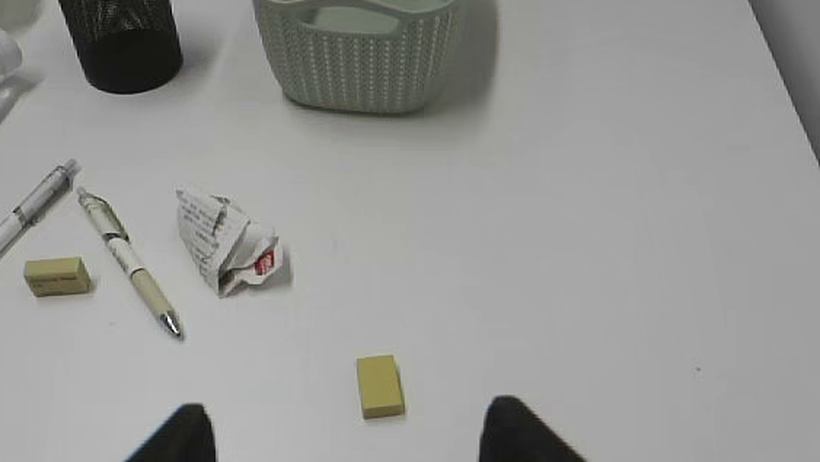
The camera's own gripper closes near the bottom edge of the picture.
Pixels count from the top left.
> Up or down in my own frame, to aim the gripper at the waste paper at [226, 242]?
down
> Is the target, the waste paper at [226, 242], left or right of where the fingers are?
left
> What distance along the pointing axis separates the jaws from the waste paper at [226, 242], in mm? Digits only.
301
